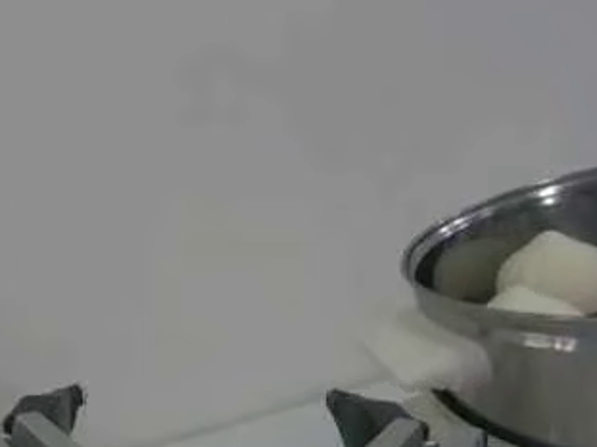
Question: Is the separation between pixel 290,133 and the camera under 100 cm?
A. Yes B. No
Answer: A

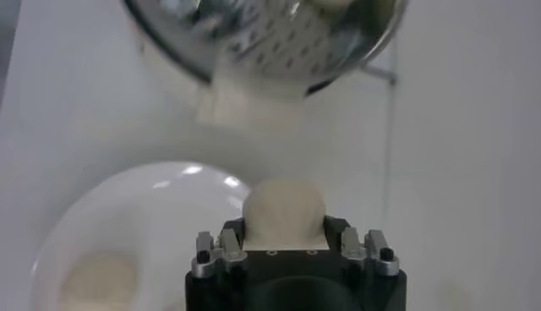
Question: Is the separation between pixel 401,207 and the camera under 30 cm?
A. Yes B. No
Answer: B

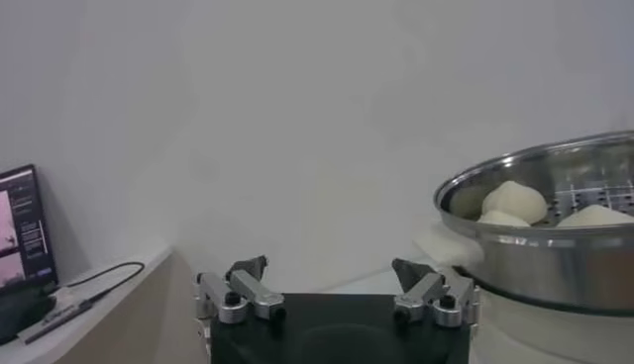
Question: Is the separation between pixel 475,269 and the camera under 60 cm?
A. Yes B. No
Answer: A

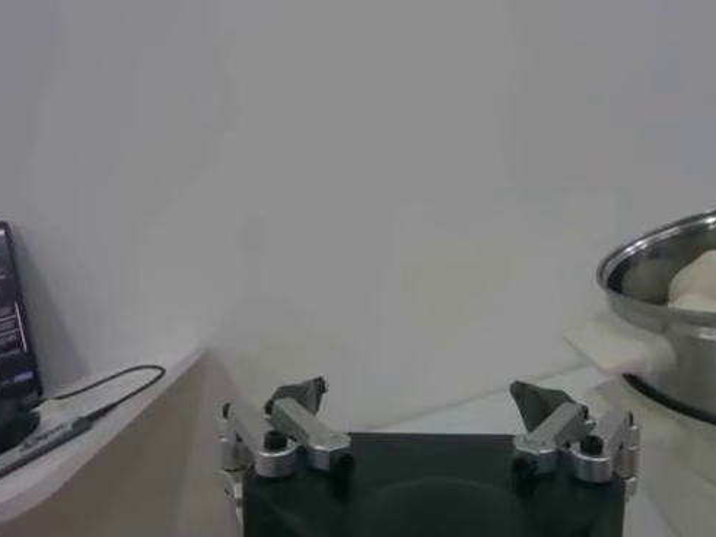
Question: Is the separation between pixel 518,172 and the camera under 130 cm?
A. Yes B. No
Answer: A

